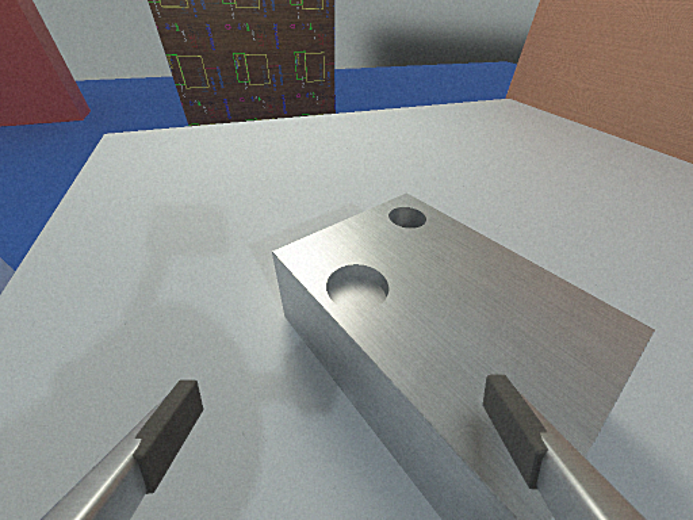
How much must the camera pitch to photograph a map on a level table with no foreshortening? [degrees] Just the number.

48

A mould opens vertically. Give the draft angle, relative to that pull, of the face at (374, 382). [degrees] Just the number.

0

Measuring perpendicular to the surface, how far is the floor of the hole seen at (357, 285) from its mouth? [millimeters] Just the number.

11

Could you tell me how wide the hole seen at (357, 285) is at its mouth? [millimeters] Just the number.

36

